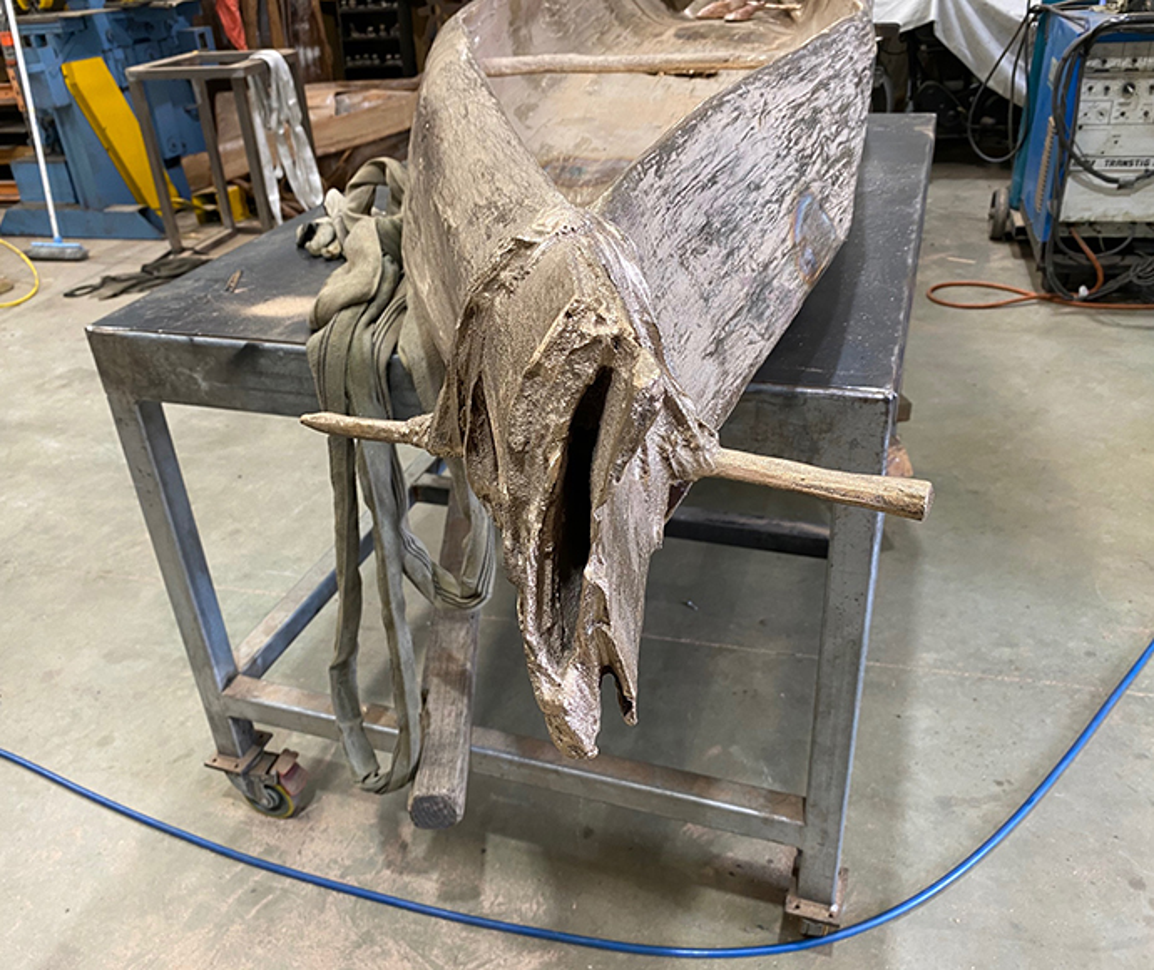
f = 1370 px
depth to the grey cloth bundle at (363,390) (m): 1.75
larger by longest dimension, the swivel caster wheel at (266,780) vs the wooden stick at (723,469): wooden stick
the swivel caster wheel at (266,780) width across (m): 0.10
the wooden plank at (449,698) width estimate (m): 0.07
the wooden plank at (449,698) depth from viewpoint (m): 1.99
